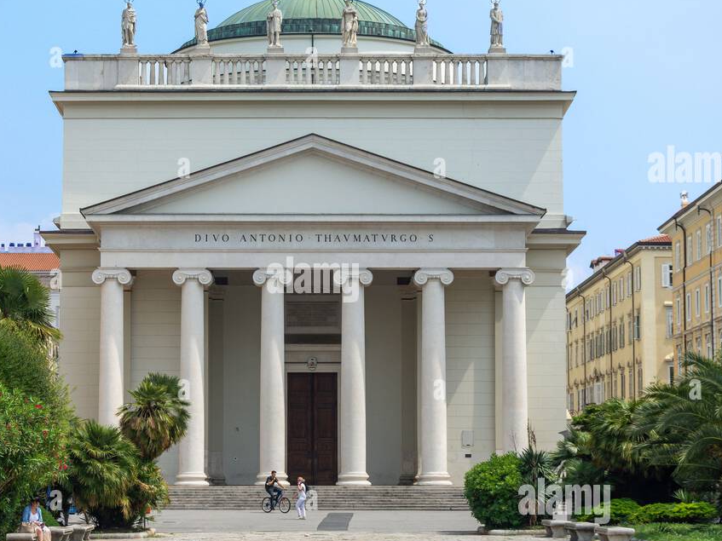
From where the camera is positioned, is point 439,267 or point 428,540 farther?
point 439,267

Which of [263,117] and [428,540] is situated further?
[263,117]

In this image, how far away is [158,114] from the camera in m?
48.6

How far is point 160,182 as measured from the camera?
151ft

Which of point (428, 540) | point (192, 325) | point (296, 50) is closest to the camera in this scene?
point (428, 540)

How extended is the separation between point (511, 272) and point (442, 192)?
3421mm

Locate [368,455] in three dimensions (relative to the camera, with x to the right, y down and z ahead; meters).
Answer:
(0.27, 6.57, 49.06)

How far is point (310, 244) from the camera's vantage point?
4478 centimetres

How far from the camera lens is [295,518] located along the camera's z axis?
122 ft

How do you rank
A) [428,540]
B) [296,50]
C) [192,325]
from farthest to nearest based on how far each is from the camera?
[296,50] → [192,325] → [428,540]

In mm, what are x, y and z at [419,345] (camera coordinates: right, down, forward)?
(1994, 2546, 47068)

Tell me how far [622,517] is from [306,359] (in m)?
21.3

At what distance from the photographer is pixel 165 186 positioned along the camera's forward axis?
145 ft

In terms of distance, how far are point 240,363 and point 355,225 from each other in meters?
7.70

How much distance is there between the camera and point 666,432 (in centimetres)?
2805

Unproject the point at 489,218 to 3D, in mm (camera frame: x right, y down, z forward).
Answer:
(4124, -1663, 44726)

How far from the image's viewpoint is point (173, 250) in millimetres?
44742

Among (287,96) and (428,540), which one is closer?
(428,540)

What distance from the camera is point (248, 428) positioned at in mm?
48724

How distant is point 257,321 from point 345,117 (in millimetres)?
7855

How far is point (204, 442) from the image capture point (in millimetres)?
45177

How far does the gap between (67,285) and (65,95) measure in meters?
6.68

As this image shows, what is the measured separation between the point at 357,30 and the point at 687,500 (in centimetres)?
2871
